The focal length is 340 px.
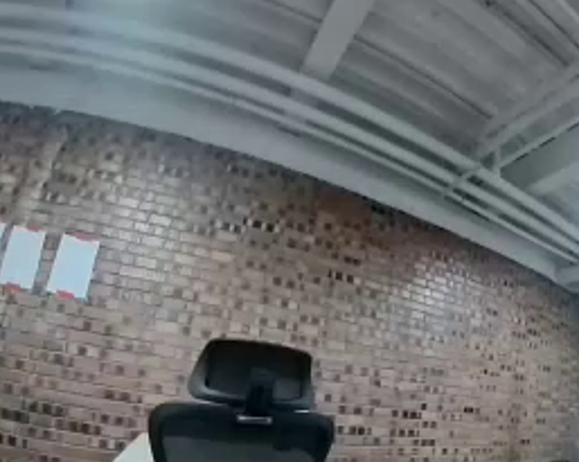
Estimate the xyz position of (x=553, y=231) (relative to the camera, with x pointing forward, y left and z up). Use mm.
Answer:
(2241, -2053, 128)

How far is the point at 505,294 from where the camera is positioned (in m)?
2.361

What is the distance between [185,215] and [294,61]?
1.140 metres

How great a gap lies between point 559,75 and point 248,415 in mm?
2299

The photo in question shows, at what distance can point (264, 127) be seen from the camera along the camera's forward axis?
2307mm

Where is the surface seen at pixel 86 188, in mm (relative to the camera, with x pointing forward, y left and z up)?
(1884, 1093, 272)

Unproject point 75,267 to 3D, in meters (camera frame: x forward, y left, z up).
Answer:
(1.711, 1.089, -0.125)

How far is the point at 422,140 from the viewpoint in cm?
195.0

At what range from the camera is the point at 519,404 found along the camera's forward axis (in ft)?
6.563

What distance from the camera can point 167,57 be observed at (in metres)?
1.859

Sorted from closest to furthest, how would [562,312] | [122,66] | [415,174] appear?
[122,66] < [415,174] < [562,312]

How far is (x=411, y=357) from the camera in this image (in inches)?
76.42

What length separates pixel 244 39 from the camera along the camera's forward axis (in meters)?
2.138

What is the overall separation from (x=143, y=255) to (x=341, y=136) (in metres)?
1.288

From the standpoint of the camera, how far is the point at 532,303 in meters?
2.415

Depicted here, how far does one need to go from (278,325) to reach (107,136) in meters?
1.465

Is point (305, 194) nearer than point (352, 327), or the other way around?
point (352, 327)

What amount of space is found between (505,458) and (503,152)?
7.697 feet

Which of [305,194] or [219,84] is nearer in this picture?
[219,84]

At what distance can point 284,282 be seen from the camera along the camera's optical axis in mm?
1941

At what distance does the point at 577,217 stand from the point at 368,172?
2101 millimetres

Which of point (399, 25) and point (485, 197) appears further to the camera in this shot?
point (485, 197)

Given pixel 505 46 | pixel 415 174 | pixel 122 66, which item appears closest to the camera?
pixel 505 46
